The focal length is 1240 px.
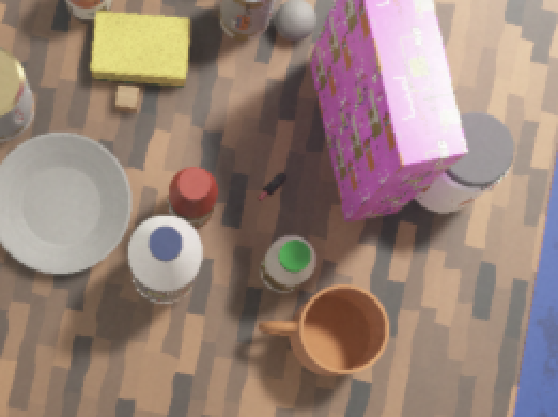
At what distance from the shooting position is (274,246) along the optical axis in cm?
121.2

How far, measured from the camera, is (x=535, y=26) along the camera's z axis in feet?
4.487

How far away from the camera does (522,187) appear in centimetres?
133.8

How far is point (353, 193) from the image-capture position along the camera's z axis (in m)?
1.237

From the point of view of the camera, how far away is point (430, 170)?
107.6 cm

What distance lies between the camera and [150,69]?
1.282 m

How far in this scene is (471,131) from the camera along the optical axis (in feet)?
3.901

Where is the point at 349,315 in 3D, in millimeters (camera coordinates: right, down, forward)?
(72, 111, 1294)

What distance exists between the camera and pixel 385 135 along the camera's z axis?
3.457 feet

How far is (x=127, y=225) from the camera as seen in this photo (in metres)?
1.267
